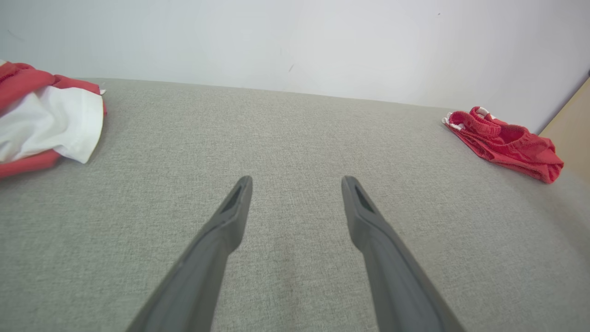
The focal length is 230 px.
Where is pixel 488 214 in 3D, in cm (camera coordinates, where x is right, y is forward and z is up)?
(21.8, 24.3, -6.2)

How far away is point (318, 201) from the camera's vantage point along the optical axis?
203mm

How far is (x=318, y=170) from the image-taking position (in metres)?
0.234

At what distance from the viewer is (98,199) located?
0.541 feet

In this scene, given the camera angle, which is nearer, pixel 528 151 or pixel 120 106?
pixel 120 106

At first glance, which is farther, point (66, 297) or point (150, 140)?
point (150, 140)

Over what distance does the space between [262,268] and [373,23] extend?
62.0 cm

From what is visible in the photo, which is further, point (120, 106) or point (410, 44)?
point (410, 44)

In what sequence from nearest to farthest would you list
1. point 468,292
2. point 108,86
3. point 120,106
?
point 468,292
point 120,106
point 108,86

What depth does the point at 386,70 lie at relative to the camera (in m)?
0.642

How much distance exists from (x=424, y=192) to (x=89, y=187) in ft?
1.027

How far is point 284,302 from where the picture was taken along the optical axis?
0.141m

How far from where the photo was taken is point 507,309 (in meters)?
0.168

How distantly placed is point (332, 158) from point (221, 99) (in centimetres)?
18.9

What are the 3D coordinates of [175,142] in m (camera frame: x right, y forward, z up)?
(-0.120, 0.228, 0.017)

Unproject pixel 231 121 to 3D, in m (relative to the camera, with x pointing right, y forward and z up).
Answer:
(-0.077, 0.278, 0.046)

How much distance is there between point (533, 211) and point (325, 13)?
52.8cm

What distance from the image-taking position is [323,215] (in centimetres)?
19.4

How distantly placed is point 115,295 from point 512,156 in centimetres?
48.7

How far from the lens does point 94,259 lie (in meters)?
0.135

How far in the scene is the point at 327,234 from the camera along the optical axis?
18.1 centimetres

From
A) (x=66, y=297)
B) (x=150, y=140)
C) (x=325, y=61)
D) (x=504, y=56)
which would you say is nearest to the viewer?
(x=66, y=297)

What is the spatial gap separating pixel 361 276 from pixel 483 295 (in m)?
0.108
